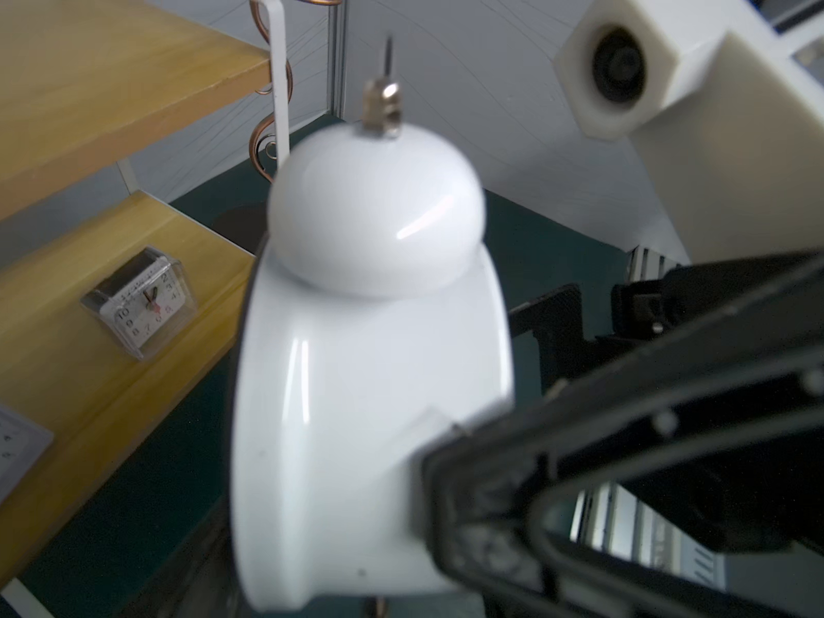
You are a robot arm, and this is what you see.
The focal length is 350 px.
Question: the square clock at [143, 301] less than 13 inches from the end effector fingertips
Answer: Yep.

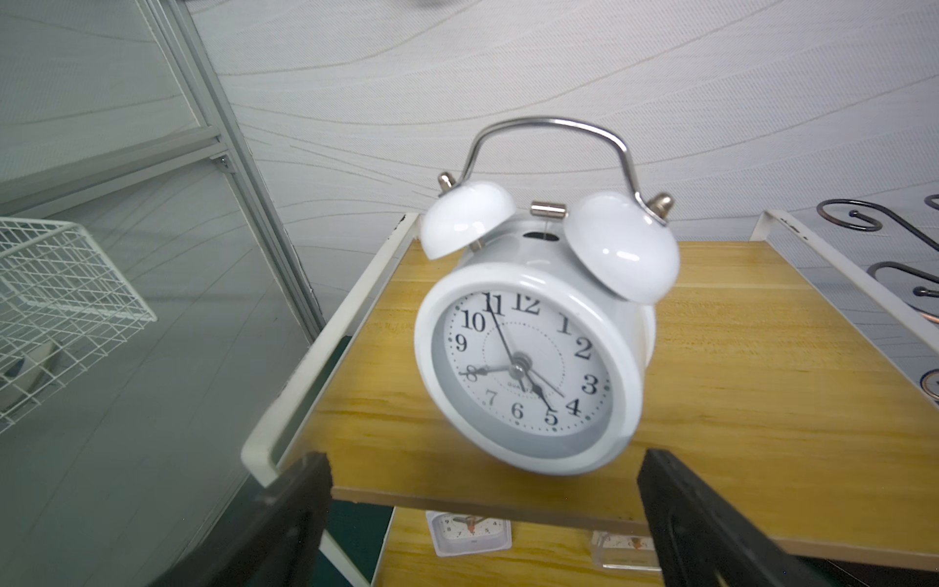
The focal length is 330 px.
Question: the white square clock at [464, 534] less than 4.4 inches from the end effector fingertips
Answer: Nope.

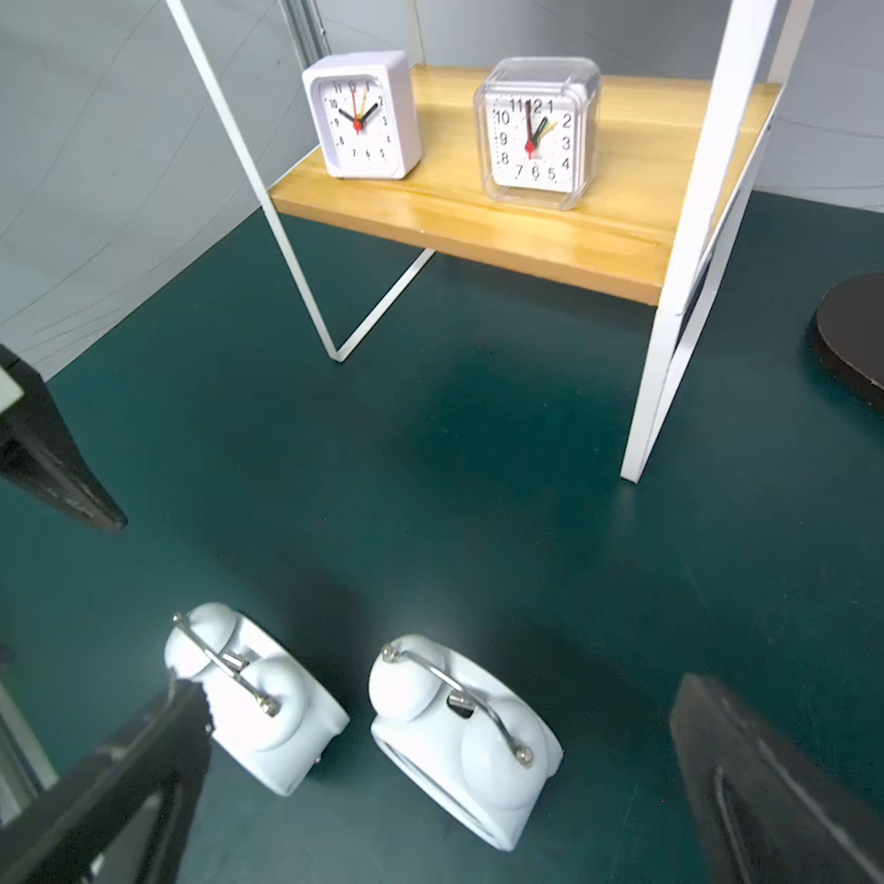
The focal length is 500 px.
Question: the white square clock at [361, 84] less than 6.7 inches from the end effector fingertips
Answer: Nope.

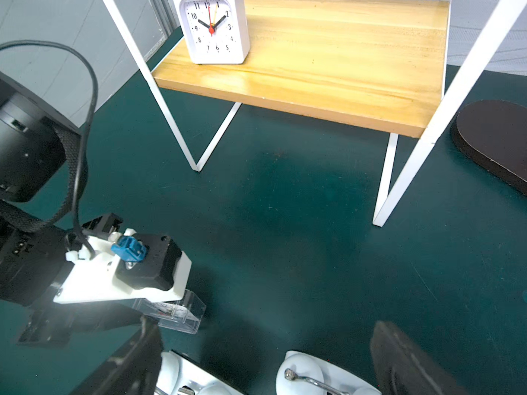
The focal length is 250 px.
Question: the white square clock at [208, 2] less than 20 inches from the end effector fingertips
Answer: Yep.

